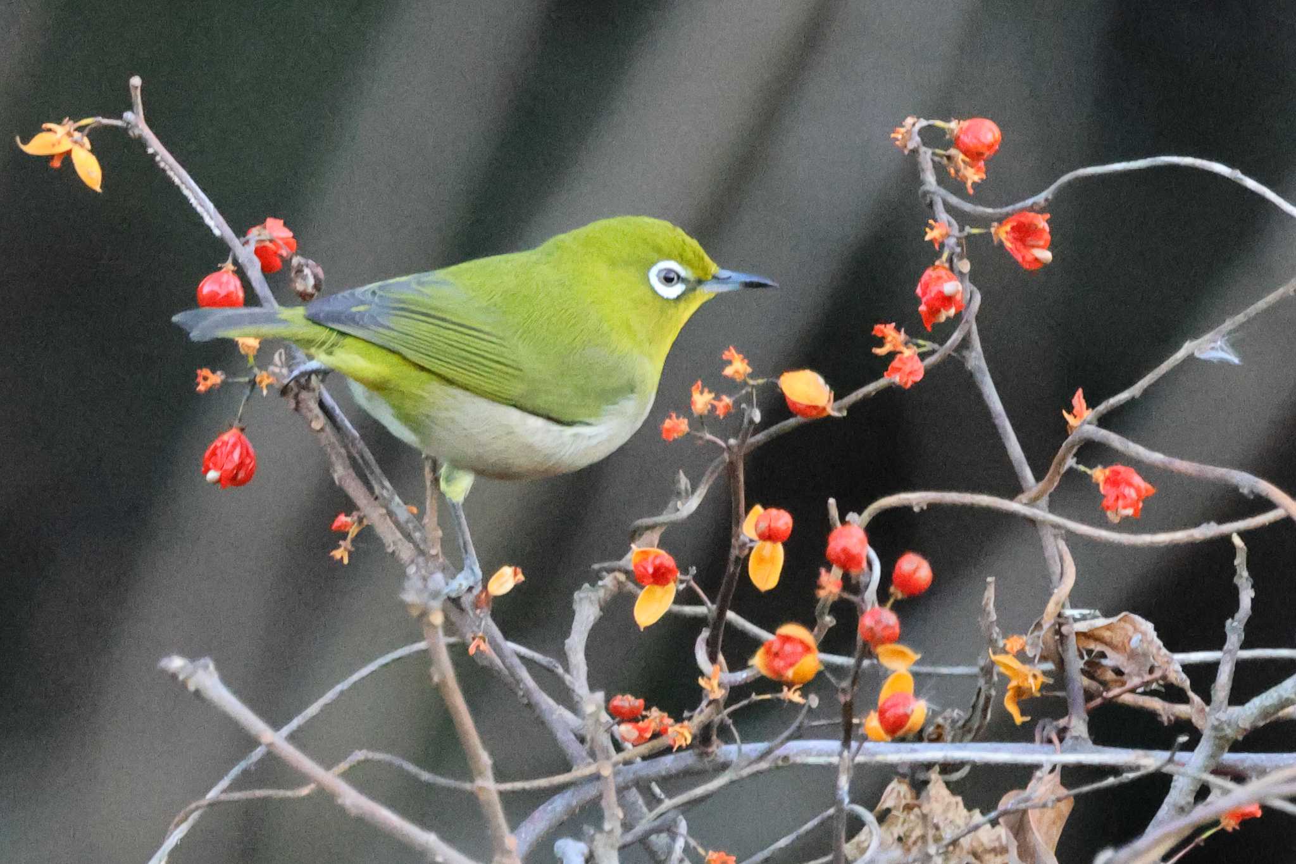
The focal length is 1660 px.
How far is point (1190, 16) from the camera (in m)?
0.387
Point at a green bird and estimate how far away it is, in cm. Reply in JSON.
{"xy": [509, 346], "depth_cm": 34.7}
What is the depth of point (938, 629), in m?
0.413
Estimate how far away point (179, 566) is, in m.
0.407
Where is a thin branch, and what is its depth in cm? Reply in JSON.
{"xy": [1021, 473], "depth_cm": 28.6}
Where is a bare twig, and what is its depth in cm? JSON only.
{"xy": [1065, 523], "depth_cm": 25.7}
